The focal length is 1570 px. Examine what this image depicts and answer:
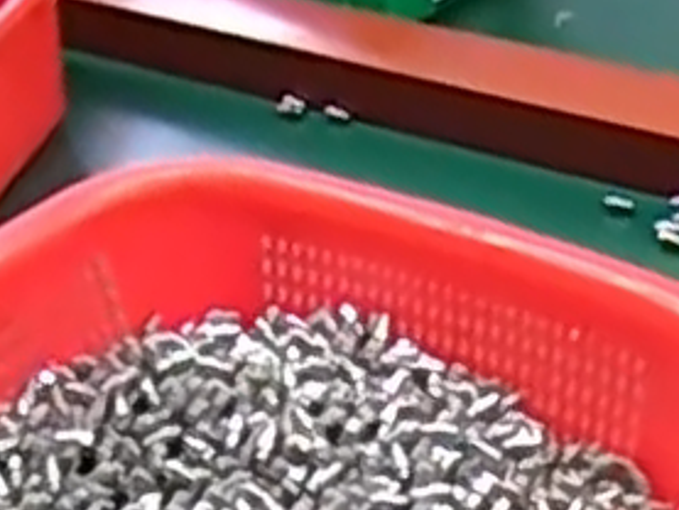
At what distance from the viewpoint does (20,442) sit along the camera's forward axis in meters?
0.388

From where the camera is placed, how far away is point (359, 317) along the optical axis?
416 mm

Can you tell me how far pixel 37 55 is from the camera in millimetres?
577

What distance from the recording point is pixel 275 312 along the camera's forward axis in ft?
1.392

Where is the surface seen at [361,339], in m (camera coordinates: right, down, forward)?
(0.006, 0.022, 0.408)

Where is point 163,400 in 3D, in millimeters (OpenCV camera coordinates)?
(-44, 37, 398)

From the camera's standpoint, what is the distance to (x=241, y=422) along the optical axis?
387mm

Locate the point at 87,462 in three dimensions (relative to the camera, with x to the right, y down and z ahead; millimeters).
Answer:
(-61, 51, 387)

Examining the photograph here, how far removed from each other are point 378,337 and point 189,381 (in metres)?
0.050

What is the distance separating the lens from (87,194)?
419 mm

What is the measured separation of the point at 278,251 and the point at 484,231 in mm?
66

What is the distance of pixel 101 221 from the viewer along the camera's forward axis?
16.46 inches

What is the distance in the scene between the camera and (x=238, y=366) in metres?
0.404

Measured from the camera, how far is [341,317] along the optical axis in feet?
1.362
